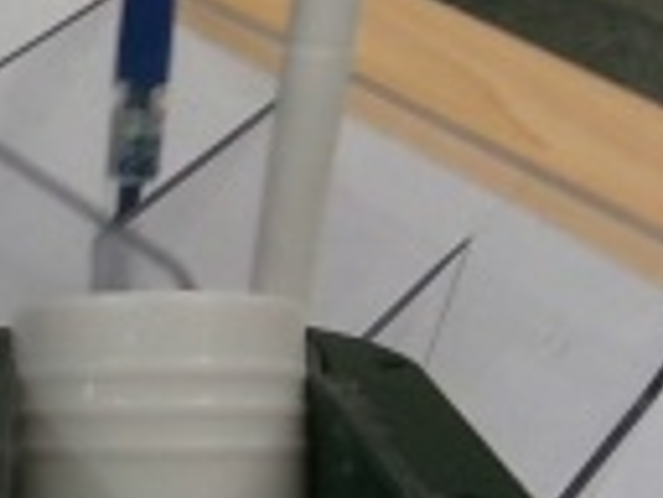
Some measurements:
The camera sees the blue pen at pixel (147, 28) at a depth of 9 in.
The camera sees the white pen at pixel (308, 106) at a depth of 9 in.
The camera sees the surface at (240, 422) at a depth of 4 in.
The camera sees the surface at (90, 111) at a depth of 10 in.
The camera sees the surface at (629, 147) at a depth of 17 in.
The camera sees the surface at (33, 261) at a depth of 8 in.
